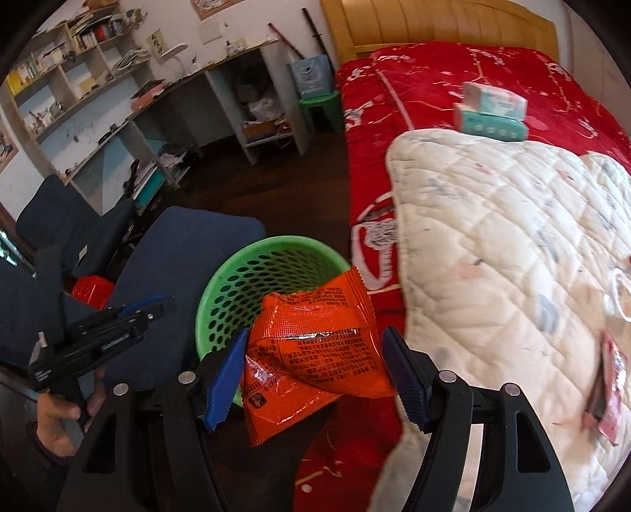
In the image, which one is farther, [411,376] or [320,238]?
[320,238]

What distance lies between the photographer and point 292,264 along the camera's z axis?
0.432 metres

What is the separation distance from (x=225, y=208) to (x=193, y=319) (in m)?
1.085

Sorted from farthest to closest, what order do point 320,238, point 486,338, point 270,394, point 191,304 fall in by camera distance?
point 320,238 > point 191,304 > point 486,338 > point 270,394

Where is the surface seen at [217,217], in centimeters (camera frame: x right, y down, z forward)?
(-22.4, -11.7, 51.9)

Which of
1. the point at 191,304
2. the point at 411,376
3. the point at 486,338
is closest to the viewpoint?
the point at 411,376

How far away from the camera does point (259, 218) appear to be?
1.187m

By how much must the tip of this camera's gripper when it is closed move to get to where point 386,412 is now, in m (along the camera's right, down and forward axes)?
(0.071, 0.108, 0.075)

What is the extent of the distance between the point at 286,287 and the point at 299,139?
3.813 ft

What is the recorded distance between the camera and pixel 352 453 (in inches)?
7.58

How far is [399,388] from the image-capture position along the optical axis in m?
0.084

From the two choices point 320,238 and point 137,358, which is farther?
point 320,238

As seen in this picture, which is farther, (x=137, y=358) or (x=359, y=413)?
(x=137, y=358)

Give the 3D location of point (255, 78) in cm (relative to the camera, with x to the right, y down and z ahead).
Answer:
(-37.5, -120.9, 116.6)

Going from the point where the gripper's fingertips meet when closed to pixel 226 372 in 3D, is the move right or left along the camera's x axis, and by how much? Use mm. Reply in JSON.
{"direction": "left", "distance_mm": 34}

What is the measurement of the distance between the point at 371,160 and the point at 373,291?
0.990 ft

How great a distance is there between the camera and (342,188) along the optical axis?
1.129 meters

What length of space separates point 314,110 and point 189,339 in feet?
5.061

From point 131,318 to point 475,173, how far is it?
42.1 cm

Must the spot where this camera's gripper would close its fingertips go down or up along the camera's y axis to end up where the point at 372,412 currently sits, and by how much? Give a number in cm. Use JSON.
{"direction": "down", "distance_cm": 11.4}

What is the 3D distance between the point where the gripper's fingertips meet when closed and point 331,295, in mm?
23

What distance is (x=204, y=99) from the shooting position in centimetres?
145.4

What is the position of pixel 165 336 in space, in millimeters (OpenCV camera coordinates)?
(-277, 126, 376)

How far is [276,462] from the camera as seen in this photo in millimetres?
573

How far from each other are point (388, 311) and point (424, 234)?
0.322ft

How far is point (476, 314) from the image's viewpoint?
17.0 cm

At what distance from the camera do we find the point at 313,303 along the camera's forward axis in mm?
127
